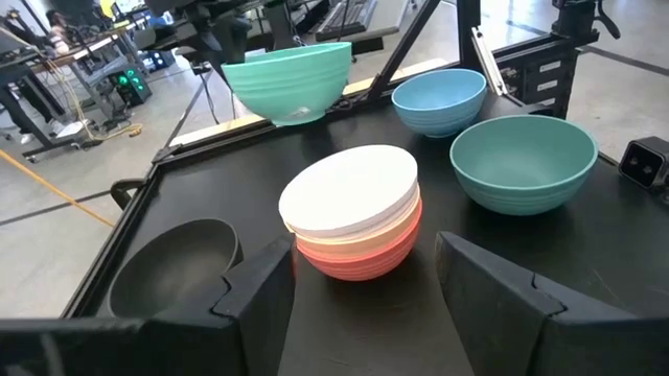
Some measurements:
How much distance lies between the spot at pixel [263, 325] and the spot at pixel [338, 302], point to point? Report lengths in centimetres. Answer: 31.5 centimetres
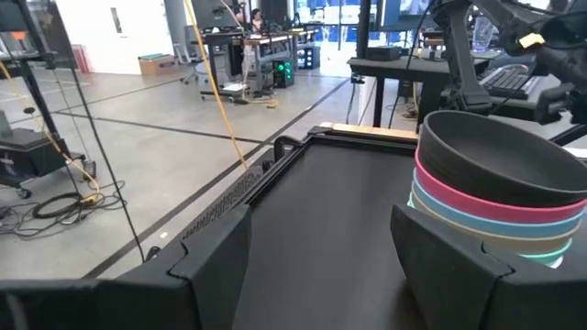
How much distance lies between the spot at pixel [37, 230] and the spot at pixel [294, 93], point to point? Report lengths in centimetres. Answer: 384.1 centimetres
